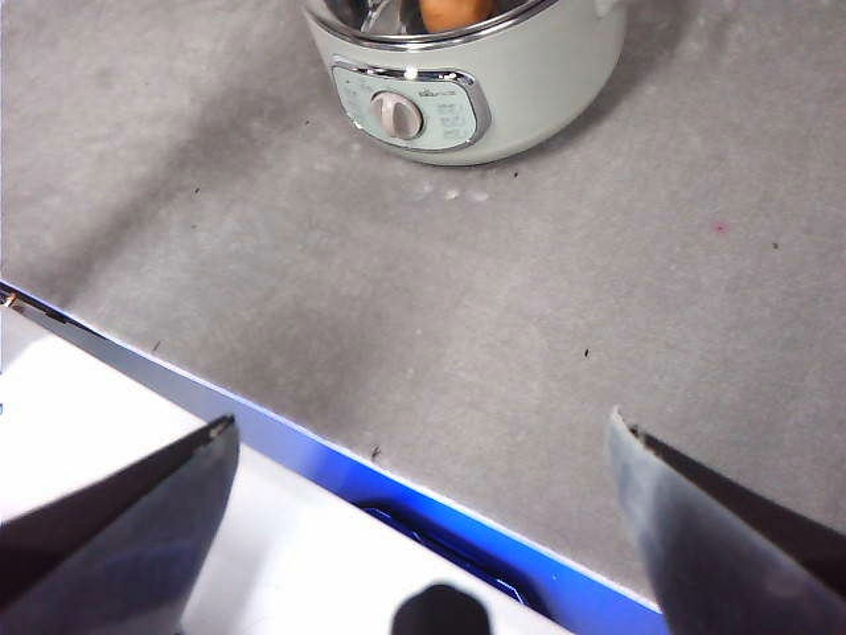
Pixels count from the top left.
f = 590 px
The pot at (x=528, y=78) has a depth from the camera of sixteen inches.
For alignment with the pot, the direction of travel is right.
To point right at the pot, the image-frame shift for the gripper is up.
